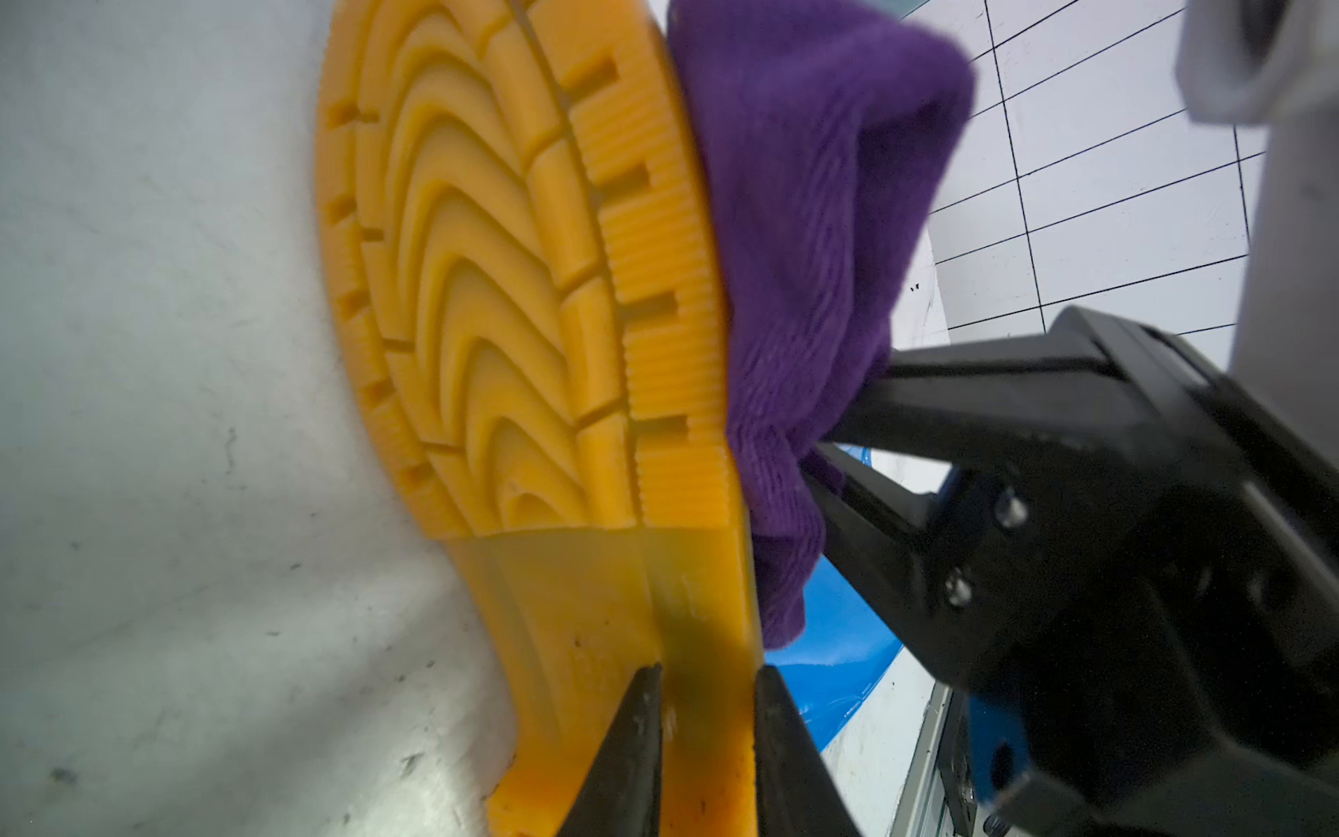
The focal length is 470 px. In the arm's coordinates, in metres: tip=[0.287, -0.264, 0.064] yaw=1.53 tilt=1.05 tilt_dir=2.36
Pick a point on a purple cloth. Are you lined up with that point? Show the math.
Purple cloth: pixel (805, 216)
Where the gripper would land, going straight down: (687, 684)
Offset right in the image ~ -0.028 m (measured in the arm's xy plane; from this camera angle, the point appears right of the landing spot)
Offset up in the image ~ 0.066 m
Image right, in the arm's axes = (cos(yaw), sin(yaw)) = (cos(1.53), sin(1.53)) = (0.041, 0.999)
Image up, in the arm's axes = (-sin(yaw), cos(yaw)) = (-0.999, 0.041)
Move = offset right * image right + offset up * image up = -0.028 * (0.041, 0.999) + 0.066 * (-0.999, 0.041) = (-0.067, -0.025) m
New position = tip + move = (0.287, -0.264) + (-0.067, -0.025) = (0.220, -0.289) m
Length of the move = sqrt((-0.067)**2 + (-0.025)**2) = 0.072 m
Lined up (within 0.02 m)? 0.072 >= 0.02, so no
